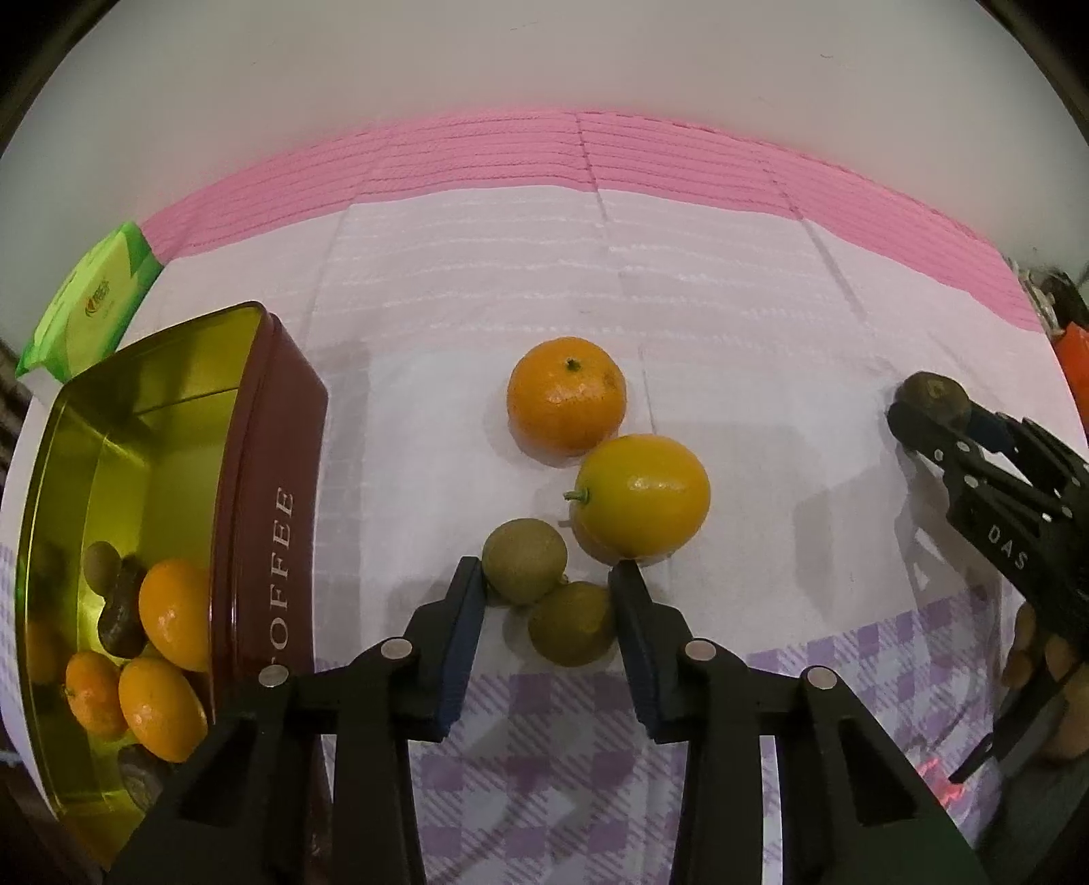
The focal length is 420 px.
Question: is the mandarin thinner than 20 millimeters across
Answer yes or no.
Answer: no

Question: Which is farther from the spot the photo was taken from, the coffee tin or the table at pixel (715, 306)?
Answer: the table

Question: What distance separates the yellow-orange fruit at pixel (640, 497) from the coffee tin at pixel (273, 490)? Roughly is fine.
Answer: about 103 millimeters

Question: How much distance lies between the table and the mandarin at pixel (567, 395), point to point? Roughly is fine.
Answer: about 101 millimeters

